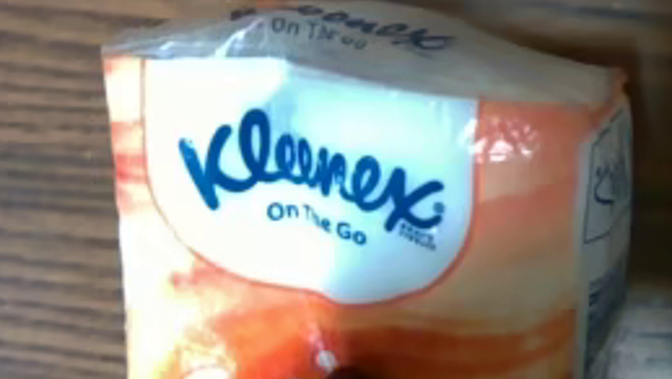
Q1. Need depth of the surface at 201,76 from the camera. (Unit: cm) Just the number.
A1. 8.7

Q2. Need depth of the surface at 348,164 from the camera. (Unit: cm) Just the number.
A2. 8.2

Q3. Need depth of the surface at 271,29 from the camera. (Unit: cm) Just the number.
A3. 8.9

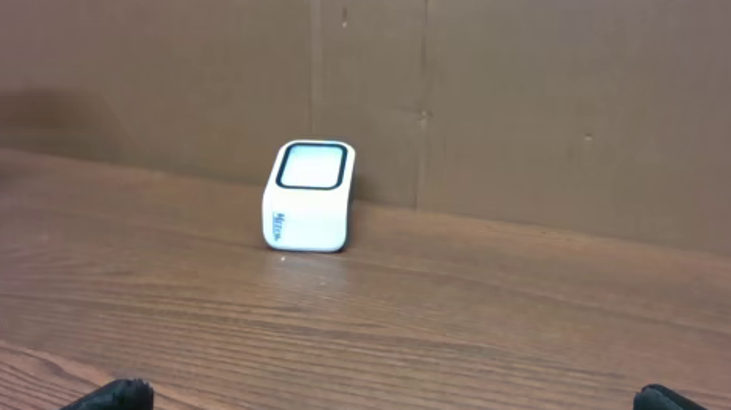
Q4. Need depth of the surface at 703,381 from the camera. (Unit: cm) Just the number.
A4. 35.8

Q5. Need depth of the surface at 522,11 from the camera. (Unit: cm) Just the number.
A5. 53.0

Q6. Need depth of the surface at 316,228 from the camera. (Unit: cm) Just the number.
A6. 53.0

